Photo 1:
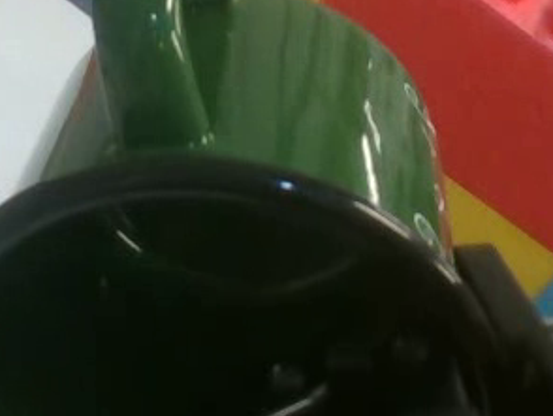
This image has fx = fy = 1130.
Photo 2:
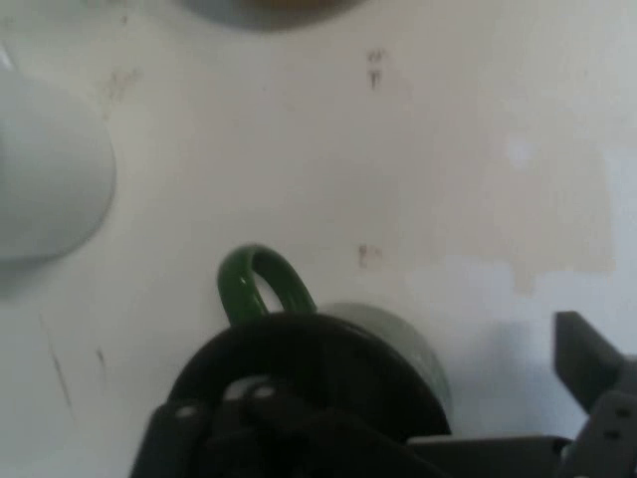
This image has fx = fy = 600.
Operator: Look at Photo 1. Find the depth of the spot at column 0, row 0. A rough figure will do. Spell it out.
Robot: six hundred sixty-seven millimetres
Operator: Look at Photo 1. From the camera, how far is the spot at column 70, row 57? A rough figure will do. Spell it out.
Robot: six hundred sixty-one millimetres
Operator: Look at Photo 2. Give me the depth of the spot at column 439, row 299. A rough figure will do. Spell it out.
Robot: two hundred forty-one millimetres
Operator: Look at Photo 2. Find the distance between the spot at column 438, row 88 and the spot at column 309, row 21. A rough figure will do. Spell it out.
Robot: sixty millimetres
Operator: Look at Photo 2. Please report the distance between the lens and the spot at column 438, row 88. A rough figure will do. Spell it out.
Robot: two hundred thirty-seven millimetres
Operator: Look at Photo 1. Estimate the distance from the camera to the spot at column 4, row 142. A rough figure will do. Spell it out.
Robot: five hundred eighty-nine millimetres
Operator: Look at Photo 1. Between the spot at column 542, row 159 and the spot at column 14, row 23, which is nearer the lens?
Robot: the spot at column 14, row 23
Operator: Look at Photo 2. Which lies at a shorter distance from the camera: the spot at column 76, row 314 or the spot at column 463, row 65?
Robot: the spot at column 463, row 65
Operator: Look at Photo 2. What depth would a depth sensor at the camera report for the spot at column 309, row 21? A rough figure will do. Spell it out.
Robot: two hundred forty-eight millimetres
